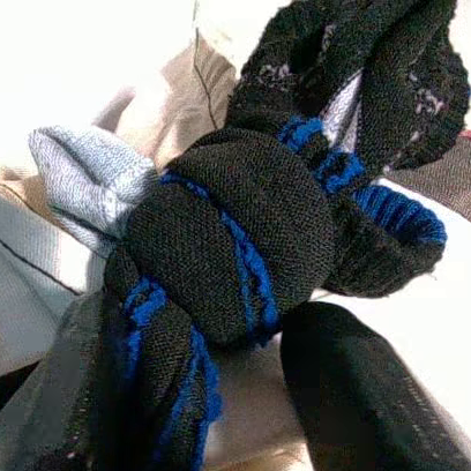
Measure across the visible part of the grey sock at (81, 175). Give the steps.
Actual size ~ 2.4 cm
Edge pixels: (56, 213), (111, 133)
Size in pixels = sqrt((111 - 56)**2 + (213 - 133)**2) = 97 px
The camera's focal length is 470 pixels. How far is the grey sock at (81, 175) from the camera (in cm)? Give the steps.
Depth = focal length * actual size / size in pixels = 470 * 2.4 / 97 = 11.6 cm
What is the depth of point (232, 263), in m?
0.09
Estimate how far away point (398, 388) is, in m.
0.07
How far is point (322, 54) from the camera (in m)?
0.09
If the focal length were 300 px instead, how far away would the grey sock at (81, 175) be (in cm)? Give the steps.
Depth = focal length * actual size / size in pixels = 300 * 2.4 / 97 = 7.4 cm
